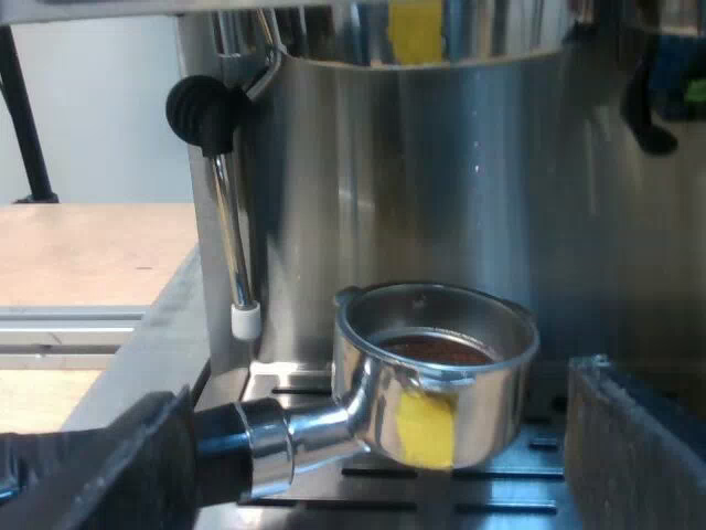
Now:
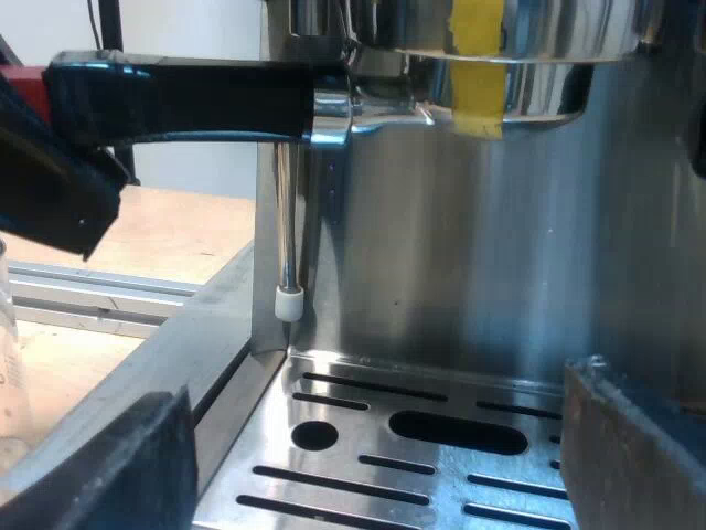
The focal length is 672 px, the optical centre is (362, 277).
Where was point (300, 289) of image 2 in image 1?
[256, 305]
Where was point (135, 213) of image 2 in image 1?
[59, 234]
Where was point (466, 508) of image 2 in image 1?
[455, 507]
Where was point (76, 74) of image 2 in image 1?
moved
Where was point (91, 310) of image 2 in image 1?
[31, 348]
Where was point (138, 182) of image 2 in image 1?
[56, 198]
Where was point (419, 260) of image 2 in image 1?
[373, 259]
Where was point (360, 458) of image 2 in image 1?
[342, 471]
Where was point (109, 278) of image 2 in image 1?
[46, 311]
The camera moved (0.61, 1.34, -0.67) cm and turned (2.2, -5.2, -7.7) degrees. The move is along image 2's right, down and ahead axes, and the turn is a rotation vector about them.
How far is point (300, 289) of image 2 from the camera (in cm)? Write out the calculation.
Same point in image 1: (256, 305)
Lens distortion: small
Without the rotation = (256, 305) rotated by (-2.2, 5.2, 7.7) degrees = (313, 320)
Disparity in y = 320 − 289 = 31 px
Pixels from centre = 320 − 277 = 43 px
Depth = (focal length × move down − pixels from centre × move ahead) ÷ disparity = (672 × 1.34 − 43 × (-0.67)) ÷ 31 = (900.48 − (-28.81)) ÷ 31 = 929.29 ÷ 31 = 30.0 cm
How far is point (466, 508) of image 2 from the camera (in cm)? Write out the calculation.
Same point in image 1: (455, 507)
Lens distortion: small
Without the rotation = (455, 507) rotated by (-2.2, 5.2, 7.7) degrees = (485, 555)
Disparity in y = 555 − 508 = 47 px
Pixels from centre = 555 − 277 = 278 px
Depth = (focal length × move down − pixels from centre × move ahead) ÷ disparity = (672 × 1.34 − 278 × (-0.67)) ÷ 47 = (900.48 − (-186.26)) ÷ 47 = 1086.74 ÷ 47 = 23.1 cm
